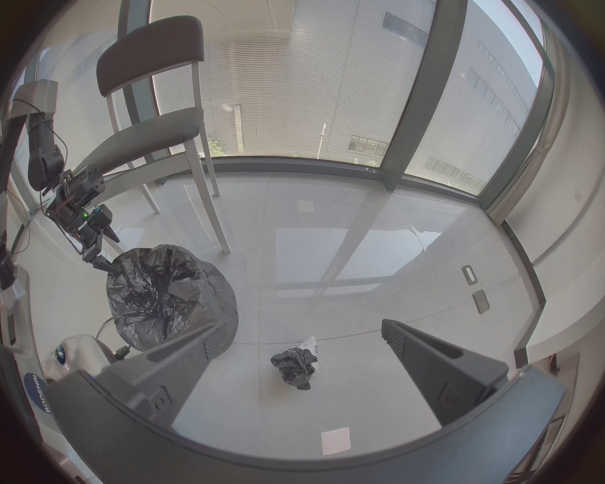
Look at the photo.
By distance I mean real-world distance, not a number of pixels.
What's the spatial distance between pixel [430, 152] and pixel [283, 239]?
Roughly 123.5 cm.

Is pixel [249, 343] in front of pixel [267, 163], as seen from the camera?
Yep

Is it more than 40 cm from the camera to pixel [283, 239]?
Yep

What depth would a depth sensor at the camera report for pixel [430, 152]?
About 91.4 cm from the camera.

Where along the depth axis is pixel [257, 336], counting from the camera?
Close to 43.7 cm.

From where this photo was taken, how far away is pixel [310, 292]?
Close to 54.0 cm.

